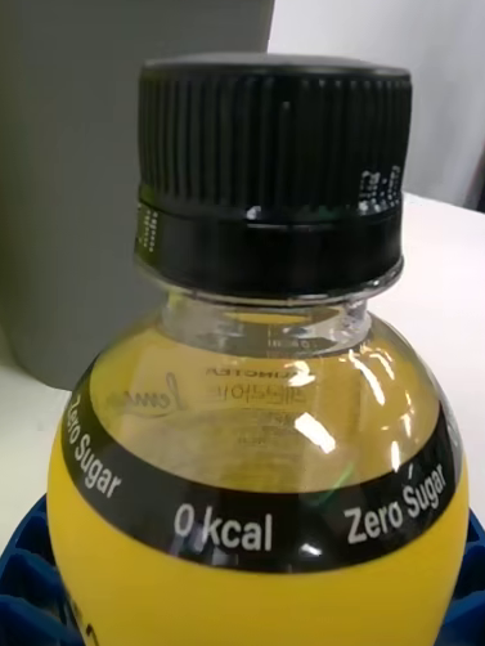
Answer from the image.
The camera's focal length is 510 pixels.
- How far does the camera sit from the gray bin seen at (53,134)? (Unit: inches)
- ~8.7 inches
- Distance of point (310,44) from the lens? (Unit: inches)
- ~22.3 inches
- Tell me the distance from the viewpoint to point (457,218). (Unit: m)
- ~0.600 metres
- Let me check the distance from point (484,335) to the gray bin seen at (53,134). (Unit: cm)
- ~34.0 centimetres
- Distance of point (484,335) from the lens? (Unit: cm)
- ~39.6 centimetres
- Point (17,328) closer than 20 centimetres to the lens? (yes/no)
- no
